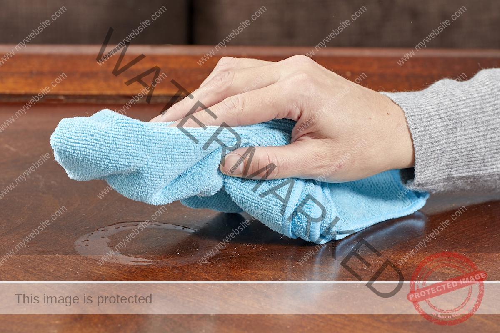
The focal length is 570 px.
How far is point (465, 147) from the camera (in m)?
0.48
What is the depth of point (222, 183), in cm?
44.0
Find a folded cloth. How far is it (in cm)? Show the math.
Pixel: (203, 182)
Edge pixels: (50, 137), (413, 212)
Apparent size = √((413 - 50)² + (212 - 137)²) = 371 px
Real size ≈ 28.0 cm
Depth = focal length × real size / apparent size = 570 × 28.0 / 371 = 43.0 cm
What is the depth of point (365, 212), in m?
0.47
